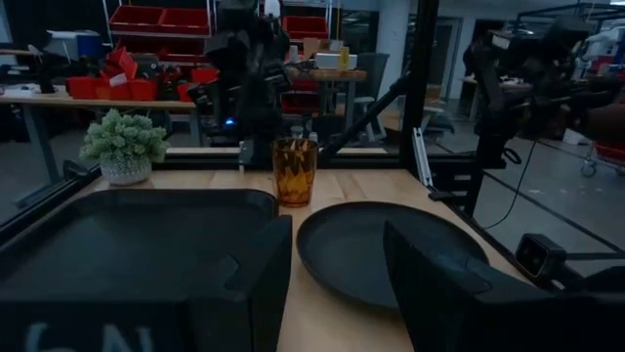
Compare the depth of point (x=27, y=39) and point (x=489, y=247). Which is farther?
Point (x=27, y=39) is further.
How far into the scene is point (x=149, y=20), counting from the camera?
It's roughly 354.9 centimetres from the lens.
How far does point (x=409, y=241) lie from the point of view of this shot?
About 8.5 centimetres.
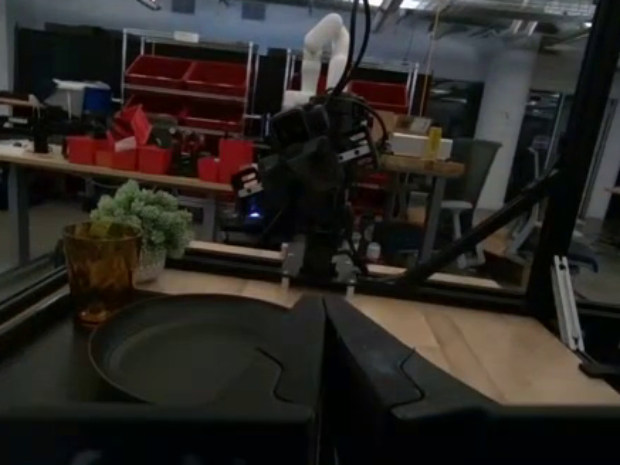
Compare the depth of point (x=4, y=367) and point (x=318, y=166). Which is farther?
Point (x=318, y=166) is further.
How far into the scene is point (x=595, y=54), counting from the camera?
It's roughly 66.7 centimetres from the lens.
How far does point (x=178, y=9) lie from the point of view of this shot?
About 466.9 centimetres.
